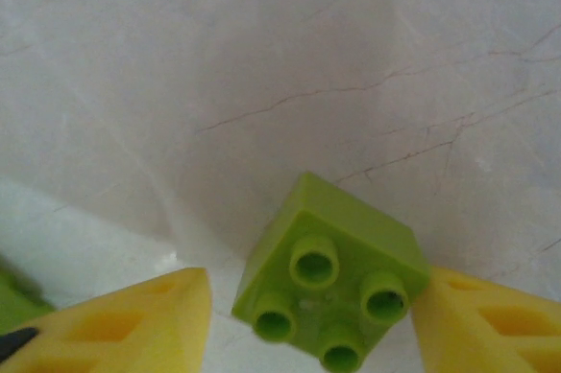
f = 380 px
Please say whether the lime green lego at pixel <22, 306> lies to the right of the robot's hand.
no
